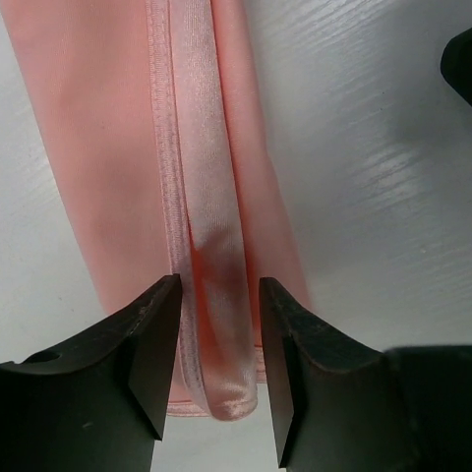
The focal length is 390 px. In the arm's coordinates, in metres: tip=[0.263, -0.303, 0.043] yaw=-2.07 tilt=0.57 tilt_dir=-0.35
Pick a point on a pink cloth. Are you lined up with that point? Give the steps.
Pink cloth: pixel (143, 86)
Spot straight below the gripper: (221, 275)
Gap right in the picture ≈ -0.031 m
Gap up in the picture ≈ 0.073 m
Picture right, in the arm's axes = (cos(yaw), sin(yaw)) = (cos(-2.07), sin(-2.07)) = (-0.479, -0.878)
Picture up, in the arm's axes = (-sin(yaw), cos(yaw)) = (0.878, -0.479)
Move = gap right × picture right + gap up × picture up = -0.031 × (-0.479, -0.878) + 0.073 × (0.878, -0.479) = (0.079, -0.008) m
Target = tip + move = (0.263, -0.303) + (0.079, -0.008) = (0.342, -0.311) m
Length of the move = √(0.079² + (-0.008)²) = 0.079 m
Lined up (within 0.02 m)? 0.079 ≥ 0.02, so no
